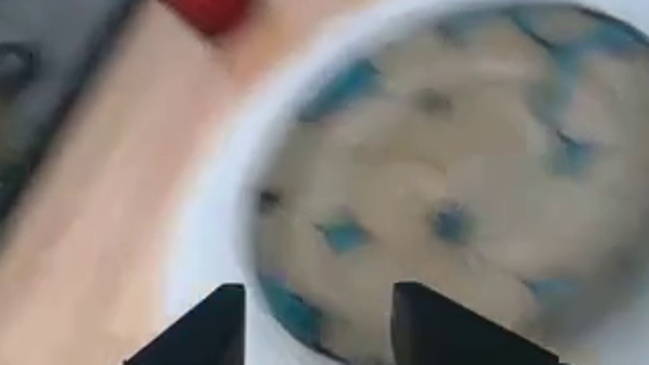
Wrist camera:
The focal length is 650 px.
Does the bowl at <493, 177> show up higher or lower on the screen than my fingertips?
Higher.
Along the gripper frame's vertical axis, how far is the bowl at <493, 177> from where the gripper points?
Down by 4.0 centimeters.
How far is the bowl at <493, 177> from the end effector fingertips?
22.9 centimeters.
